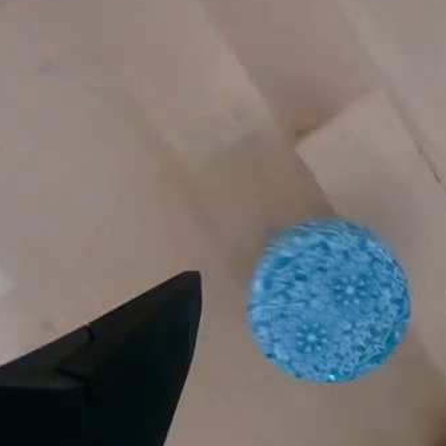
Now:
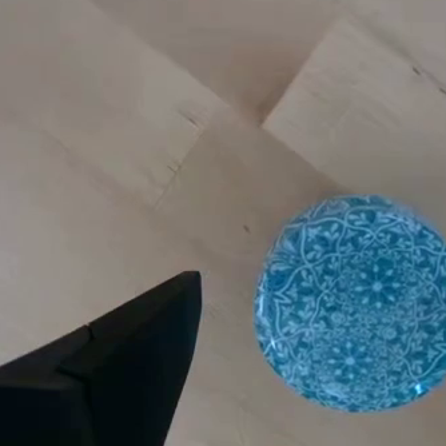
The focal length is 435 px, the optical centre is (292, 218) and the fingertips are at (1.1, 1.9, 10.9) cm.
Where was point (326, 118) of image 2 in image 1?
[345, 159]
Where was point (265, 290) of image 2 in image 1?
[269, 267]
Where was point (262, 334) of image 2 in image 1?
[255, 298]
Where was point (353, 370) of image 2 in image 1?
[311, 345]
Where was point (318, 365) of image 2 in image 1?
[288, 334]
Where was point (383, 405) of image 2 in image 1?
[322, 378]
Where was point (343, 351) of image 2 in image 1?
[310, 329]
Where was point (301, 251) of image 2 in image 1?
[306, 247]
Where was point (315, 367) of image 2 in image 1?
[285, 335]
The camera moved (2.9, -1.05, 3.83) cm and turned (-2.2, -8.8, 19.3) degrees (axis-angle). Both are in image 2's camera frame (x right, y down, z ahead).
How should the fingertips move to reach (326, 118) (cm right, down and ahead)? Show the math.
Match in image 1: (345, 159)
Lens distortion: small
Without the rotation = (345, 159) rotated by (2.2, 8.8, -19.3) degrees = (387, 114)
Disparity in x = 387 - 326 = 61 px
Pixels from centre = 387 - 292 = 95 px
Depth = (focal length · move right - pixels from centre · move ahead) / disparity = (435 · 2.9 - 95 · 3.83) / 61 = (1261.5 - 363.85) / 61 = 897.65 / 61 = 14.7 cm
Right of the camera = (x - centre x) · depth / focal length = (326 - 292) · 14.7 / 435 = 1.1 cm
Down from the camera = (y - centre y) · depth / focal length = (118 - 218) · 14.7 / 435 = -3.4 cm
Offset = (right, down, depth) - fingertips = (1.1, -3.4, 14.7) - (1.1, 1.9, 10.9) = (0.0, -5.3, 3.8) cm
Would closing now pinch that exact spot? no
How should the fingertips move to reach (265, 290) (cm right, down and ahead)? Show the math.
Match in image 1: (269, 267)
Lens distortion: small
Without the rotation = (269, 267) rotated by (2.2, 8.8, -19.3) degrees = (349, 244)
Disparity in x = 349 - 265 = 84 px
Pixels from centre = 349 - 292 = 57 px
Depth = (focal length · move right - pixels from centre · move ahead) / disparity = (435 · 2.9 - 57 · 3.83) / 84 = (1261.5 - 218.31) / 84 = 1043.19 / 84 = 12.4 cm
Right of the camera = (x - centre x) · depth / focal length = (265 - 292) · 12.4 / 435 = -0.8 cm
Down from the camera = (y - centre y) · depth / focal length = (290 - 218) · 12.4 / 435 = 2.1 cm
Offset = (right, down, depth) - fingertips = (-0.8, 2.1, 12.4) - (1.1, 1.9, 10.9) = (-1.9, 0.2, 1.5) cm
Would closing now pinch that exact spot? maybe
